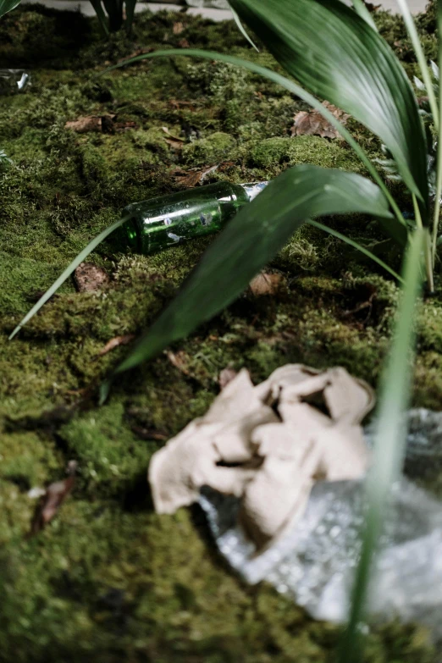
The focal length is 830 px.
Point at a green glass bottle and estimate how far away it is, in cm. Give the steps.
Location: (185, 214)
Edge pixels: (126, 234), (267, 182)
Span in pixels = √((267 - 126)² + (234 - 182)²) = 150 px
Physical span ≈ 20.0 cm
Distance from the camera = focal length · physical span / span in pixels = 830 · 20.0 / 150 = 110.7 cm
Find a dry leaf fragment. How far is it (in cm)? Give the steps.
Location: (52, 500)
Edge pixels: (30, 535), (76, 463)
Span in pixels = √((76 - 30)² + (535 - 463)²) = 85 px
Physical span ≈ 8.1 cm
Distance from the camera = focal length · physical span / span in pixels = 830 · 8.1 / 85 = 79.1 cm
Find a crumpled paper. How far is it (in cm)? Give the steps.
Location: (268, 447)
Edge pixels: (153, 498), (373, 400)
Span in pixels = √((373 - 153)² + (498 - 400)²) = 241 px
Physical span ≈ 22.3 cm
Distance from the camera = focal length · physical span / span in pixels = 830 · 22.3 / 241 = 76.8 cm
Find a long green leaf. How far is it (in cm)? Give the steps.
Location: (387, 439)
Edge pixels: (350, 660), (421, 229)
Span in pixels = √((421 - 350)² + (660 - 229)²) = 437 px
Physical span ≈ 31.8 cm
Distance from the camera = focal length · physical span / span in pixels = 830 · 31.8 / 437 = 60.4 cm
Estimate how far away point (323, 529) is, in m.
0.747
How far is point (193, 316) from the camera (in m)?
0.754
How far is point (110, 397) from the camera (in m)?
0.876
